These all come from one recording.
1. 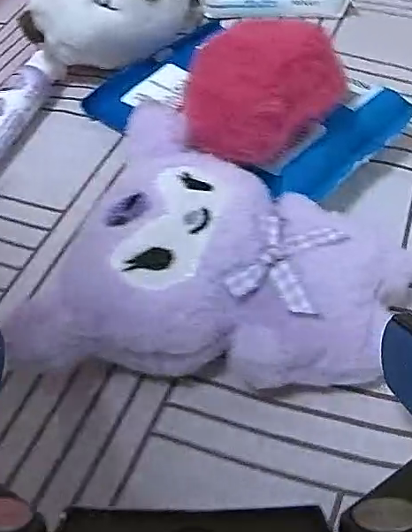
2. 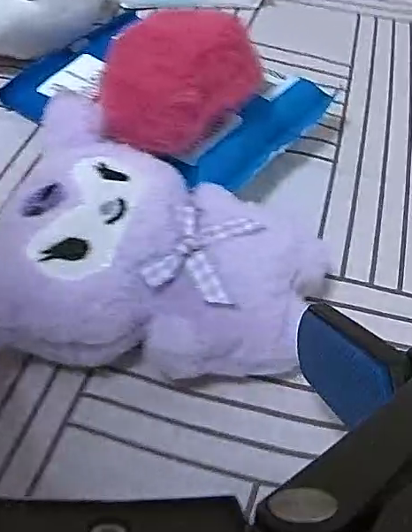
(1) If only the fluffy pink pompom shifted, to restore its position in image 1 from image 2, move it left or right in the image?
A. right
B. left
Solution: A
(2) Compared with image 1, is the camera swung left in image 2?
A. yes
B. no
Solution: B
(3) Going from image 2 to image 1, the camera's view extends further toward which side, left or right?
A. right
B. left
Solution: B
